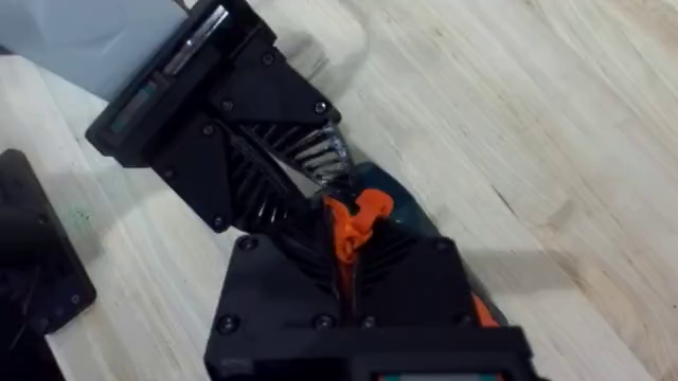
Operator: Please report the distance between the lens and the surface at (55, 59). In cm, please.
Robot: 15.8 cm
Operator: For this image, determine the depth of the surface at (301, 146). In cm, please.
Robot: 19.6 cm
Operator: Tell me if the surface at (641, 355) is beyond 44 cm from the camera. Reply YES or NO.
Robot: NO
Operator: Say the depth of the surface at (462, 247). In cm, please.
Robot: 35.3 cm
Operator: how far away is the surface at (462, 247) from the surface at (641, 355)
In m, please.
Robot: 0.166 m
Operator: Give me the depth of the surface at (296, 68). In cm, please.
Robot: 40.0 cm
